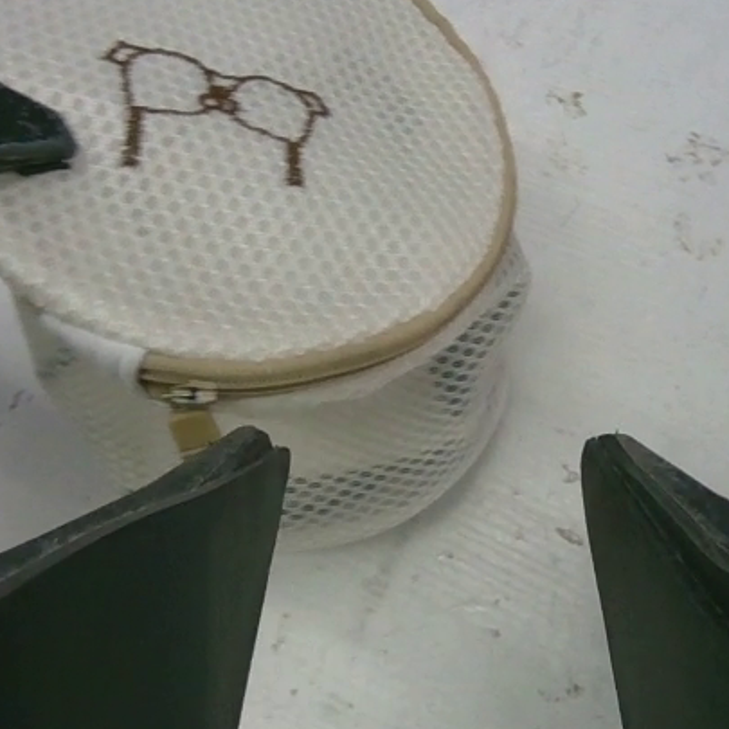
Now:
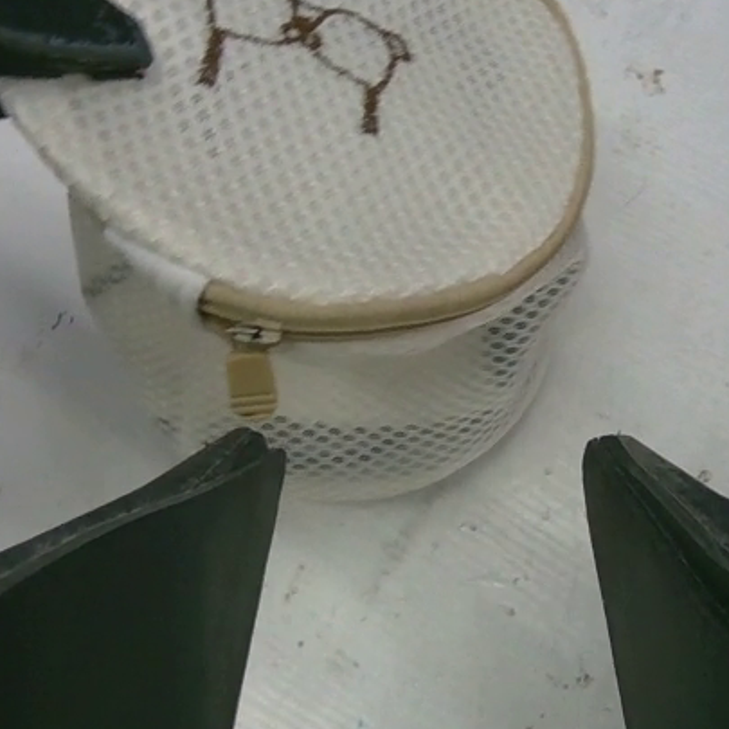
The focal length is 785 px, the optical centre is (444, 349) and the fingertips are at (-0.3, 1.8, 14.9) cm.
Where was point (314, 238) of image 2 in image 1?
[246, 300]
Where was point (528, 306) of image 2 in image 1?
[472, 333]
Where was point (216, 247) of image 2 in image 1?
[151, 319]
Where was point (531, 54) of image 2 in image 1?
[445, 96]
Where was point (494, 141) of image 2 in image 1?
[418, 179]
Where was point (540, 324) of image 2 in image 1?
[488, 349]
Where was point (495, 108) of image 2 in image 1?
[416, 150]
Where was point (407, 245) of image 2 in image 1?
[340, 293]
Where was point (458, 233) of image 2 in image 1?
[390, 273]
